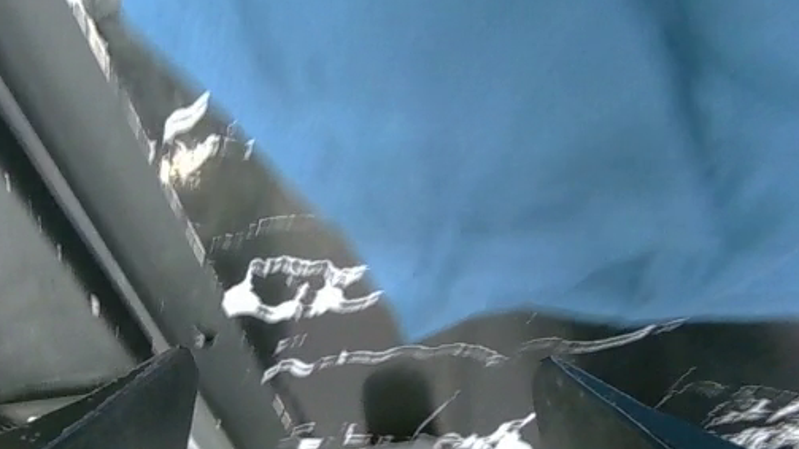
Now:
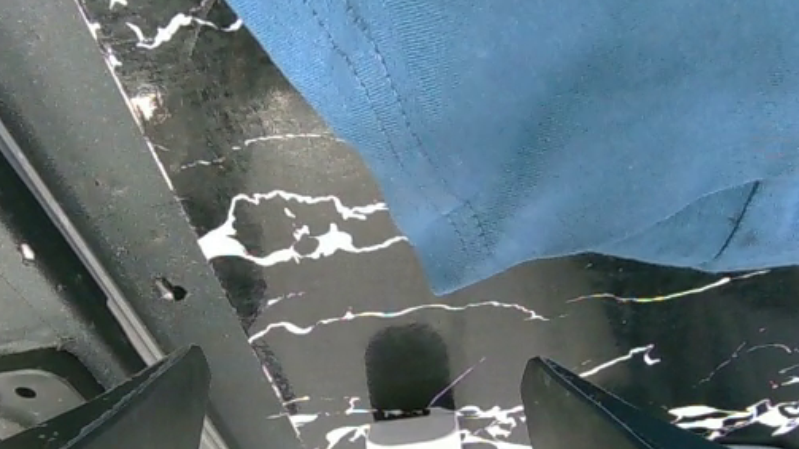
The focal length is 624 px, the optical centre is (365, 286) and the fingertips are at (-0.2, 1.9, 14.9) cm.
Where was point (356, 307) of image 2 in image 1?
[350, 347]
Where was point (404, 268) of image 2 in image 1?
[386, 316]
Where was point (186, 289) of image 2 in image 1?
[215, 332]
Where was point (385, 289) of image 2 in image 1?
[372, 333]
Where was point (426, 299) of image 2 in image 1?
[405, 341]
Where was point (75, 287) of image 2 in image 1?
[128, 332]
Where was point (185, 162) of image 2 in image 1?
[214, 235]
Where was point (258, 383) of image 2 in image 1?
[272, 413]
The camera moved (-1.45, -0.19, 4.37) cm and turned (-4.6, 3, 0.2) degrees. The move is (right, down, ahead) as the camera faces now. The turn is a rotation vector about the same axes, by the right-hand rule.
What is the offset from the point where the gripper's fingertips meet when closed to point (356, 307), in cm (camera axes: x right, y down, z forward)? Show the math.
Same point in image 1: (350, 347)
Lens distortion: small
Corrected for the turn = (350, 347) rotated by (4.6, -3, -0.2) degrees = (317, 297)
Parallax in x = 317 - 356 = -39 px
Pixels from centre = 317 - 365 = -48 px
Depth = (focal length * move right - pixels from centre * move ahead) / parallax = (624 * (-1.45) - (-48) * 4.37) / (-39) = (-904.8 - (-209.76)) / (-39) = -695.04 / (-39) = 17.8 cm
Right of the camera = (x - centre x) * depth / focal length = (356 - 365) * 17.8 / 624 = -0.3 cm
Down from the camera = (y - centre y) * depth / focal length = (307 - 286) * 17.8 / 624 = 0.6 cm
From the fingertips = (right, down, depth) - fingertips = (-0.3, 0.6, 17.8) - (-0.2, 1.9, 14.9) = (-0.1, -1.3, 2.9) cm
Between the fingers? no
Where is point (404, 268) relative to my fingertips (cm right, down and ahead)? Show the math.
Same point in image 1: (386, 316)
Lens distortion: small
Corrected for the turn = (386, 316) rotated by (4.6, -3, -0.2) degrees = (353, 266)
Parallax in x = 353 - 404 = -51 px
Pixels from centre = 353 - 365 = -12 px
Depth = (focal length * move right - pixels from centre * move ahead) / parallax = (624 * (-1.45) - (-12) * 4.37) / (-51) = (-904.8 - (-52.44)) / (-51) = -852.36 / (-51) = 16.7 cm
Right of the camera = (x - centre x) * depth / focal length = (404 - 365) * 16.7 / 624 = 1.0 cm
Down from the camera = (y - centre y) * depth / focal length = (268 - 286) * 16.7 / 624 = -0.5 cm
From the fingertips = (right, down, depth) - fingertips = (1.0, -0.5, 16.7) - (-0.2, 1.9, 14.9) = (1.2, -2.4, 1.8) cm
Between the fingers? no
